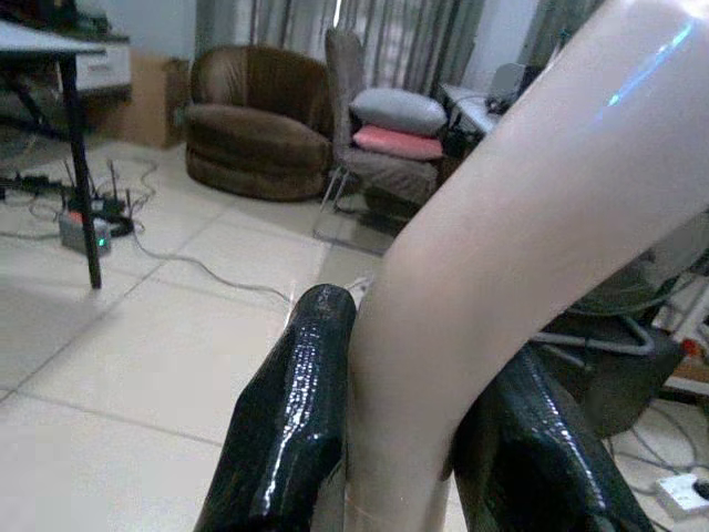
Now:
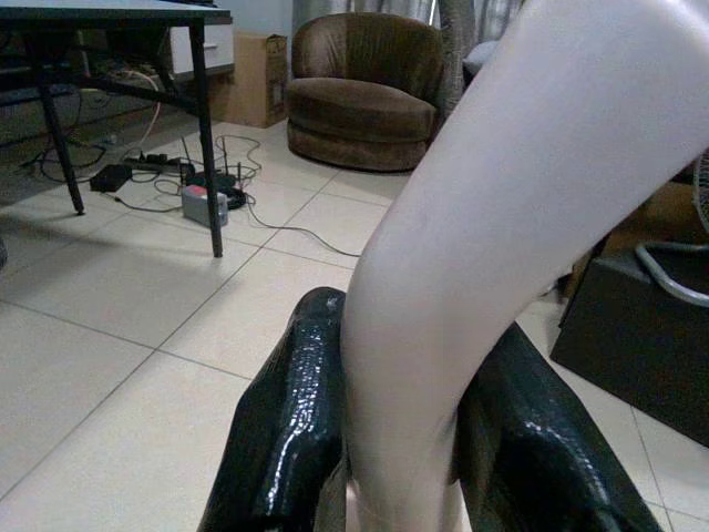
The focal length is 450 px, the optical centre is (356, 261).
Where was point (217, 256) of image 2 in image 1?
[95, 287]
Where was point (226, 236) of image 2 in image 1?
[107, 266]
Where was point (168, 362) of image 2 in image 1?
[29, 405]
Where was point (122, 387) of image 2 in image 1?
out of view
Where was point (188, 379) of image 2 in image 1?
[49, 421]
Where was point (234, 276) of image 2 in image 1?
[113, 309]
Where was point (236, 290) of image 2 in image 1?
[113, 324]
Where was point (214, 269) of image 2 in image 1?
[90, 302]
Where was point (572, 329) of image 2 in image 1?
hidden
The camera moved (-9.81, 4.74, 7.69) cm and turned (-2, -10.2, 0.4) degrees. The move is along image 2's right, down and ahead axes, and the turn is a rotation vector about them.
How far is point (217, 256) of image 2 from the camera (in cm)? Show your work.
In image 1: (95, 287)
Lens distortion: small
With the camera's turn undone = (95, 287) rotated by (2, 10.2, -0.4) degrees = (193, 271)
Disparity in x = 193 - 217 = -24 px
Pixels from centre = 193 - 356 = -163 px
Depth = (focal length · move right - pixels from centre · move ahead) / disparity = (450 · (-9.81) - (-163) · 7.69) / (-24) = (-4414.5 - (-1253.47)) / (-24) = -3161.03 / (-24) = 131.7 cm
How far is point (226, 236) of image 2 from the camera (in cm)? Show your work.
In image 1: (107, 266)
Lens distortion: small
With the camera's turn undone = (107, 266) rotated by (2, 10.2, -0.4) degrees = (203, 252)
Disparity in x = 203 - 226 = -23 px
Pixels from centre = 203 - 356 = -153 px
Depth = (focal length · move right - pixels from centre · move ahead) / disparity = (450 · (-9.81) - (-153) · 7.69) / (-23) = (-4414.5 - (-1176.57)) / (-23) = -3237.93 / (-23) = 140.8 cm
